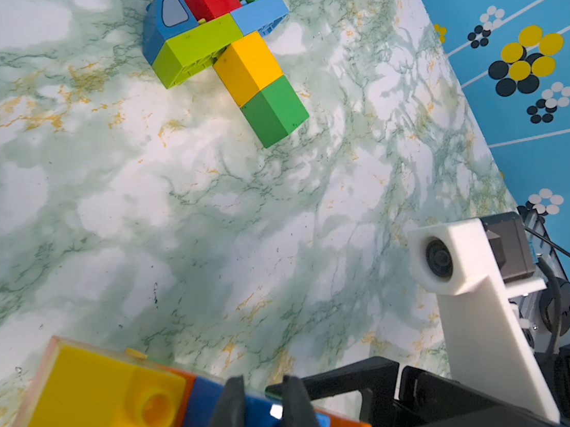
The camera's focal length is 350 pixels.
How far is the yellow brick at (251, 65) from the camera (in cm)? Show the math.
Physical size ~ 4.3 cm
Edge pixels: (224, 83), (271, 52)
Size in pixels = sqrt((271 - 224)**2 + (83 - 52)**2) = 56 px
Depth = focal length * physical size / size in pixels = 350 * 4.3 / 56 = 26.9 cm
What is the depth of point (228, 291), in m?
0.247
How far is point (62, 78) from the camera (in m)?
0.214
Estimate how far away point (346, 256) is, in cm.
32.0
